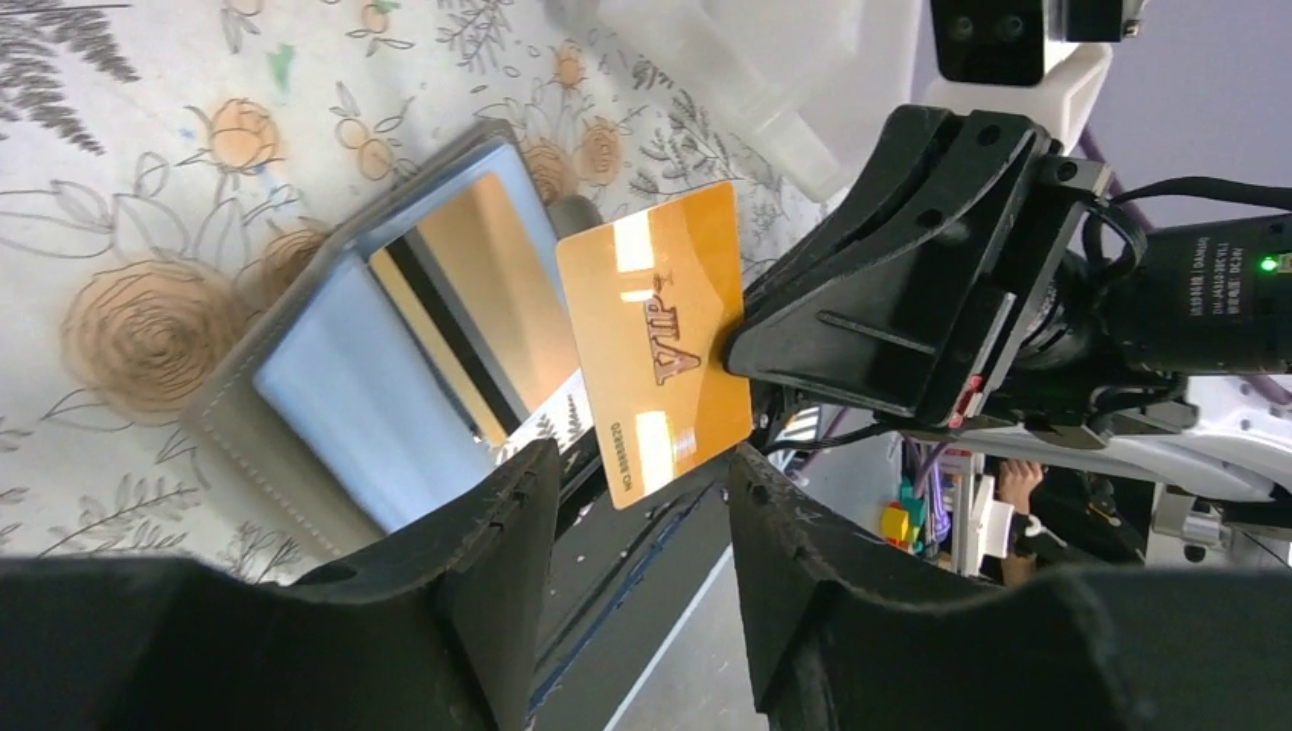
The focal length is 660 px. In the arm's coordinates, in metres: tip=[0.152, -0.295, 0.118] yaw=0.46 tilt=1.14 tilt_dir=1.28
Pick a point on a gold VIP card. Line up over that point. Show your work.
Gold VIP card: at (652, 265)
Going straight down, the gripper lands at: (410, 412)
Error right in the image ≈ 0.024 m
Error up in the image ≈ 0.043 m
Image right, in the arm's axes = (cos(yaw), sin(yaw)) = (cos(0.46), sin(0.46)) = (0.896, 0.444)
Image up, in the arm's axes = (-sin(yaw), cos(yaw)) = (-0.444, 0.896)
Move = error right × image right + error up × image up = 0.024 × (0.896, 0.444) + 0.043 × (-0.444, 0.896) = (0.002, 0.049) m
Goal = tip + move = (0.152, -0.295) + (0.002, 0.049) = (0.154, -0.246) m
Length of the move = √(0.002² + 0.049²) = 0.049 m
Lined up already (within 0.02 m)? 0.049 ≥ 0.02, so no
